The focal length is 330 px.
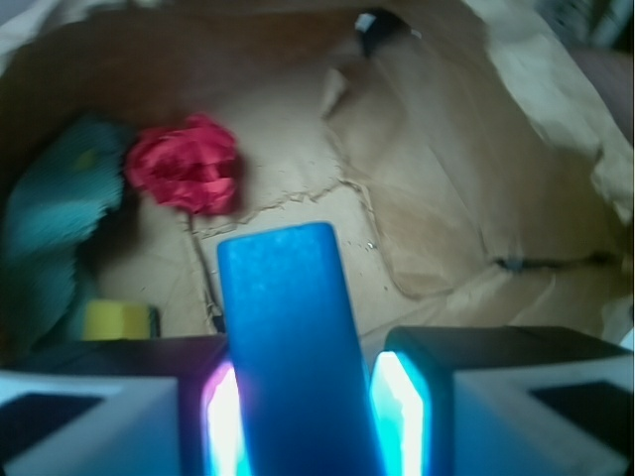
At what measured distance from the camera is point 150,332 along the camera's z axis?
0.191 metres

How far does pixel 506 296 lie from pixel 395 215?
0.259ft

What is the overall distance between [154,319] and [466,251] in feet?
0.638

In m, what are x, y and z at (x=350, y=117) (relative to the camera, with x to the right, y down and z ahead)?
(0.033, -0.085, 0.221)

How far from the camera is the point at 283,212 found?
21.3 cm

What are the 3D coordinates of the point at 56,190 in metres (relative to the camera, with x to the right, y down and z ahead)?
(-0.141, -0.029, 0.179)

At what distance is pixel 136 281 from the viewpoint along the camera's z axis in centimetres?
20.7

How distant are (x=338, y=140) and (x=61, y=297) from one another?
19.7cm

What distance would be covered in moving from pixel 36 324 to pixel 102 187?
0.088m

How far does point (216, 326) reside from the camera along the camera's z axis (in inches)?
7.71

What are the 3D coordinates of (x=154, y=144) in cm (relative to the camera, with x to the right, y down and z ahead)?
(-8.0, -5.3, 17.5)

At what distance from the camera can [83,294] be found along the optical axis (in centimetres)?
19.5

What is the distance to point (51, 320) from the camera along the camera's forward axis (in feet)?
0.593

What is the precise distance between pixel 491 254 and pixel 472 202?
33 mm

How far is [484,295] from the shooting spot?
0.621 feet

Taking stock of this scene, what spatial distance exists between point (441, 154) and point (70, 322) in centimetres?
25.2

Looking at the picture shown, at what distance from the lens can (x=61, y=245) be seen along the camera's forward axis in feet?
0.591

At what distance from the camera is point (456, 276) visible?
0.193 m
